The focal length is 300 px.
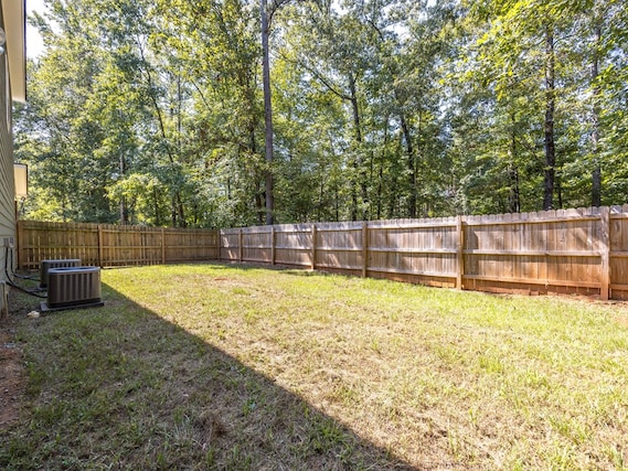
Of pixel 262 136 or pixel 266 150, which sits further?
pixel 262 136

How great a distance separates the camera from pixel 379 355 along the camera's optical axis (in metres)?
2.94

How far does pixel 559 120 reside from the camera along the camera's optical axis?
10889 mm

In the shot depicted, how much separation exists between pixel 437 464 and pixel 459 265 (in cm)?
551

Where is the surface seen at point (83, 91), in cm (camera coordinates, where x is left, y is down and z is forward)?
(1287, -805, 1615)

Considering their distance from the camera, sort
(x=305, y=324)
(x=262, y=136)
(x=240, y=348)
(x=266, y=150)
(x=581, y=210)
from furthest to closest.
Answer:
(x=262, y=136) > (x=266, y=150) > (x=581, y=210) > (x=305, y=324) > (x=240, y=348)

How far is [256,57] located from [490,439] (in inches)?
633

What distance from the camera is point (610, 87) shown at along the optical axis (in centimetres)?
651

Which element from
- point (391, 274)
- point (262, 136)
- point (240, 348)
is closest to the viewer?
point (240, 348)

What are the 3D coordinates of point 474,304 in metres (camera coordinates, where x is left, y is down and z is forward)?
(-2.58, 1.13, 5.01)

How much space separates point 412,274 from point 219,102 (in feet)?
42.7

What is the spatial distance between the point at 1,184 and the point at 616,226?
9.49m

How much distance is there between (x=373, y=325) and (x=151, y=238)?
36.2 feet

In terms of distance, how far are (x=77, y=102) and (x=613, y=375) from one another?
905 inches

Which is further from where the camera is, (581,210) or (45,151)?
(45,151)

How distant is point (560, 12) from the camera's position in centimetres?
492

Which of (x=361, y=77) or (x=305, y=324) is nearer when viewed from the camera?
(x=305, y=324)

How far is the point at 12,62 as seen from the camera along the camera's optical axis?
616 cm

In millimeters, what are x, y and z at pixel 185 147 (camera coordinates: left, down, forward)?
(6757, -4642, 15506)

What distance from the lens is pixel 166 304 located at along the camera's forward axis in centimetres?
485

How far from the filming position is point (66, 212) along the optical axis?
16497 millimetres

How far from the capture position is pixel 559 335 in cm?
346

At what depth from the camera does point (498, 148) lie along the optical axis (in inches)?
528
